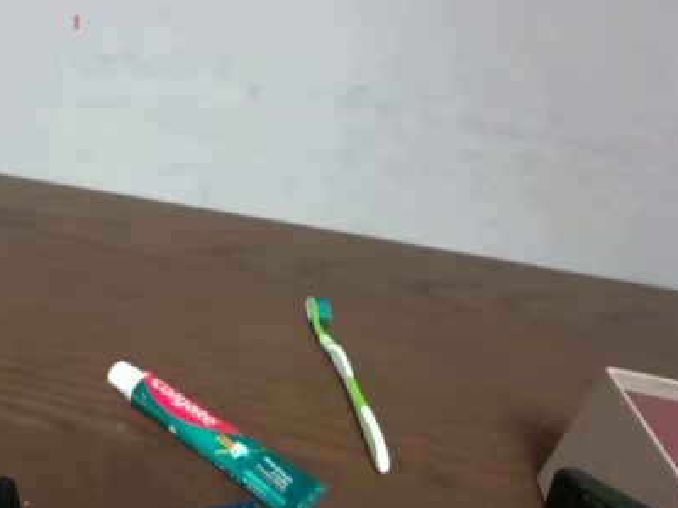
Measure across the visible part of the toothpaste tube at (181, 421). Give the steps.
True size ≈ 14.5 cm
Edges: (109, 374), (311, 507)
Apparent size = sqrt((311 - 109)^2 + (507 - 374)^2) = 242 px
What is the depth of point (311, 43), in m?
0.517
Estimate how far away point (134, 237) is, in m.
0.528
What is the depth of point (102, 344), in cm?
38.7
